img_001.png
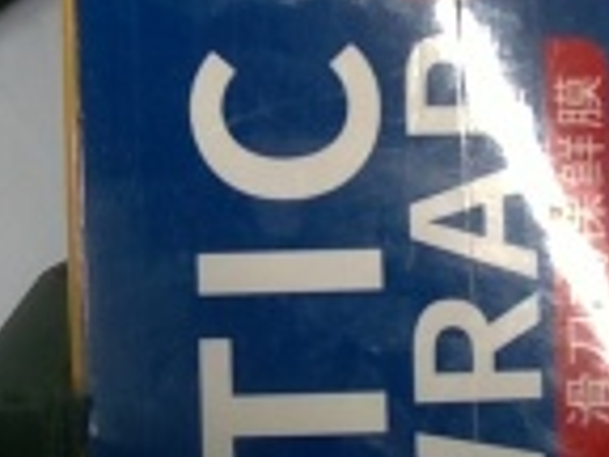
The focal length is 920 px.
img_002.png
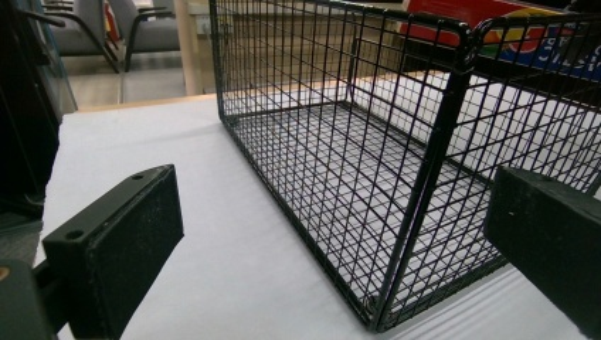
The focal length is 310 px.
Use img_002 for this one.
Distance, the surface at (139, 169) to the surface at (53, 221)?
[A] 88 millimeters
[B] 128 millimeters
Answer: [A] 88 millimeters
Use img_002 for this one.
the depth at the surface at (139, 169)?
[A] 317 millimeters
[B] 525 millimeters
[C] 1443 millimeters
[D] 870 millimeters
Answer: [A] 317 millimeters
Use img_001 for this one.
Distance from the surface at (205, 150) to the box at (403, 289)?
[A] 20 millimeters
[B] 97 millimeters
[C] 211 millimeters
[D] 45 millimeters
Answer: [A] 20 millimeters
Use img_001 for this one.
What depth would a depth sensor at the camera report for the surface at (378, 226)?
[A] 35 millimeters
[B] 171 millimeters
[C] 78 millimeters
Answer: [C] 78 millimeters
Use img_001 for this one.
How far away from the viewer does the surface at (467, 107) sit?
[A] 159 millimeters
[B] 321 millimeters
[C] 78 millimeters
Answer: [C] 78 millimeters
